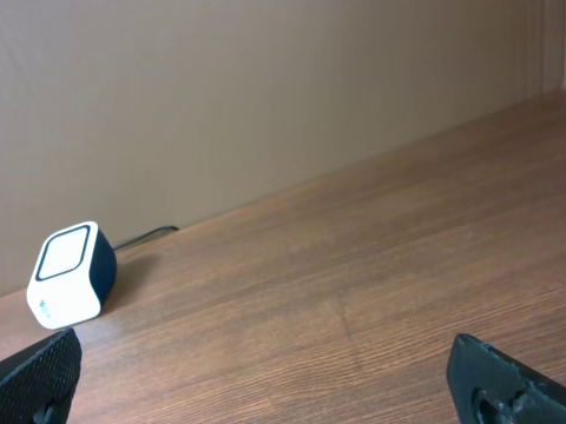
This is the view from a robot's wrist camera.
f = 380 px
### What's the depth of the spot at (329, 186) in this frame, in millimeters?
590 mm

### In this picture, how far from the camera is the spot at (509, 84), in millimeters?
616 mm

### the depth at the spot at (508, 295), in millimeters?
312 mm

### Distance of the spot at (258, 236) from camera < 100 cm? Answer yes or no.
Yes

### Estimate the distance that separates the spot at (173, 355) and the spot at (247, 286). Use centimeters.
10.7 cm

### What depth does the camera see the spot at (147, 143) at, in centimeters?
56.2 cm

